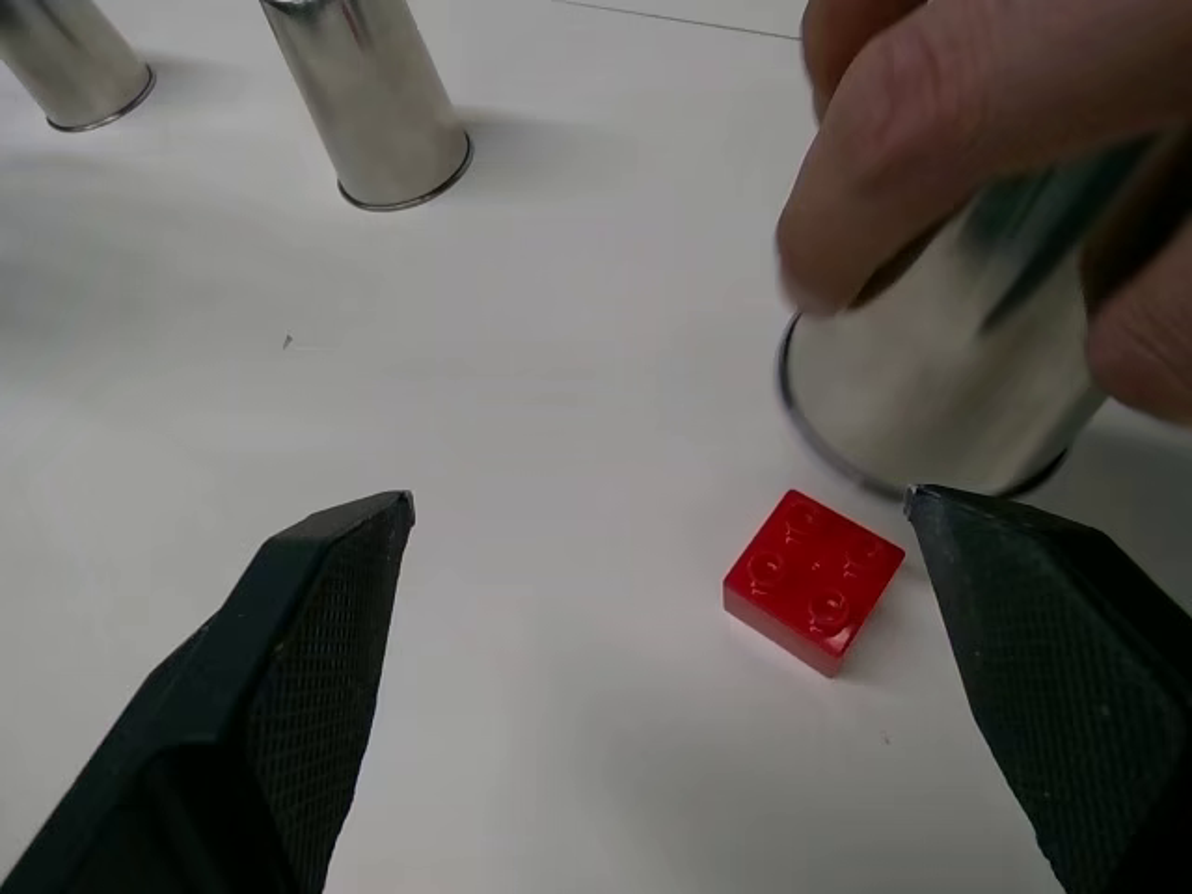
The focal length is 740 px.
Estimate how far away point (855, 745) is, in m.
0.17
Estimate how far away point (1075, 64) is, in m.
0.07
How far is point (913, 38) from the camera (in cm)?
7.4
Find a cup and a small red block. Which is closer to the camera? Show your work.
Cup: pixel (948, 382), depth ≈ 14.8 cm
Small red block: pixel (814, 580), depth ≈ 17.5 cm
Depths: 14.8 < 17.5
Closer: cup
